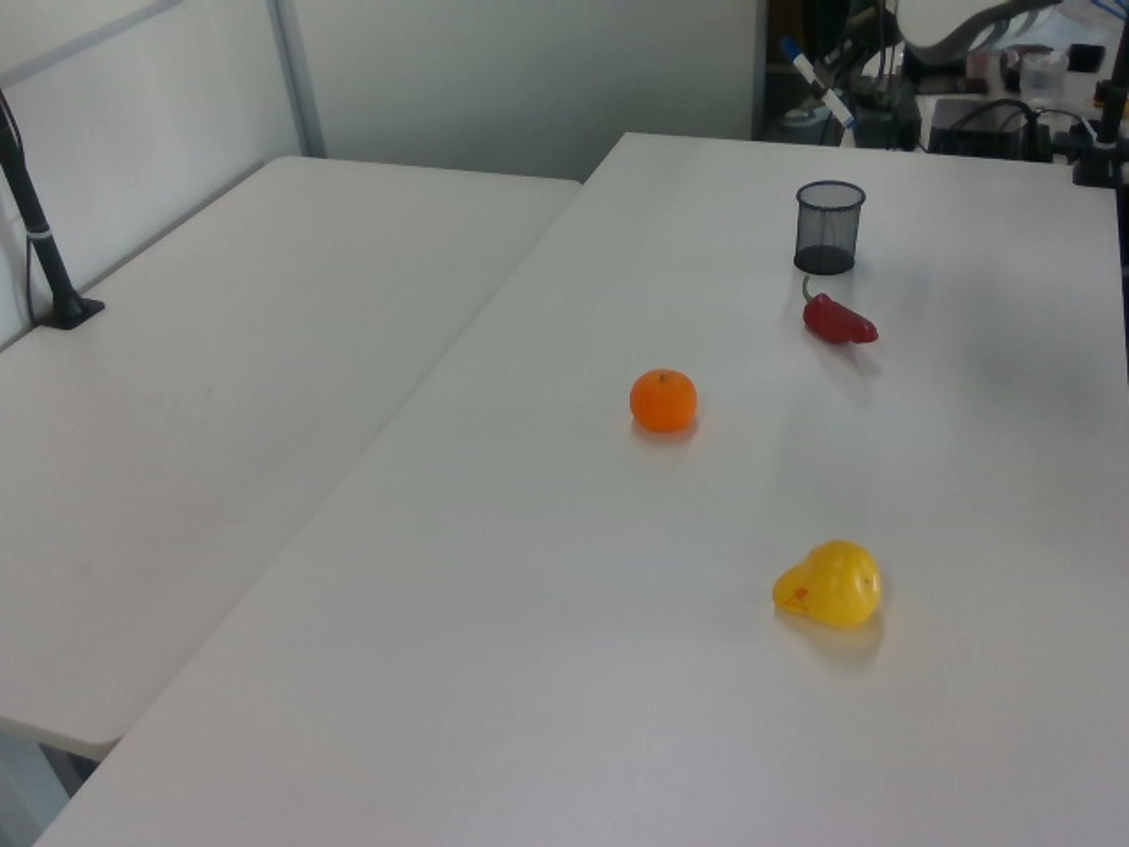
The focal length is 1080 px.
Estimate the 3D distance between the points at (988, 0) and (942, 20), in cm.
4.7
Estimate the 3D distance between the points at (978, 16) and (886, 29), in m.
0.21
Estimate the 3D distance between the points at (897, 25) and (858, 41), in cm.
17.3
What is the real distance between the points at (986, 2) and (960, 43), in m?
0.05
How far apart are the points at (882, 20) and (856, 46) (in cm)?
5.1
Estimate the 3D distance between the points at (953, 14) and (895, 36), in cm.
20.9
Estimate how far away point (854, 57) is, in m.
1.29
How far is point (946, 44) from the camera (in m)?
1.06
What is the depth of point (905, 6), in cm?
106.4
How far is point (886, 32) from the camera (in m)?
1.23
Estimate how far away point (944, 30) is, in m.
1.05
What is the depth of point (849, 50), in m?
1.26
